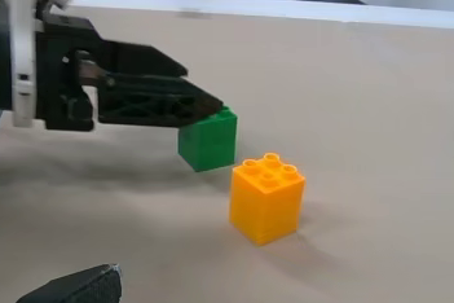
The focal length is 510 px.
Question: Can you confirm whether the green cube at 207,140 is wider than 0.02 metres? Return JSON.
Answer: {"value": true}

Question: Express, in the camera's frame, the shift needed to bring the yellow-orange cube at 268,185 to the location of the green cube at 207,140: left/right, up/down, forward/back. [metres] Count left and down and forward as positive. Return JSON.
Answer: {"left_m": 0.037, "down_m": -0.035, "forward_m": 0.067}

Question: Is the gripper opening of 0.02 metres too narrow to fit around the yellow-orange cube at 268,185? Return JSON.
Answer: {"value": true}

